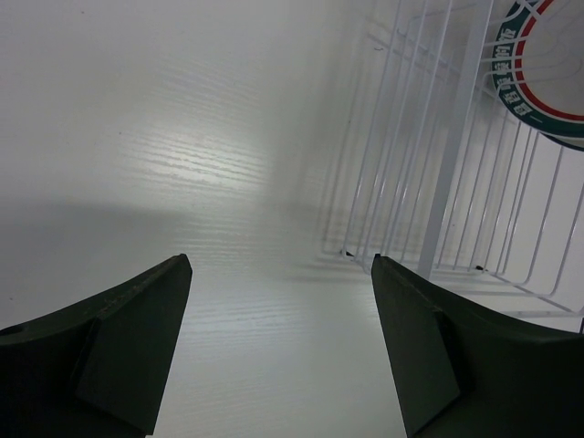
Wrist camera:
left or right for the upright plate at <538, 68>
Right
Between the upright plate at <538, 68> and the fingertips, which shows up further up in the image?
The upright plate at <538, 68>
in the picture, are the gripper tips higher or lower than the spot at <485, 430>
Higher
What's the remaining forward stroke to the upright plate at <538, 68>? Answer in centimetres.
About 27.1 centimetres
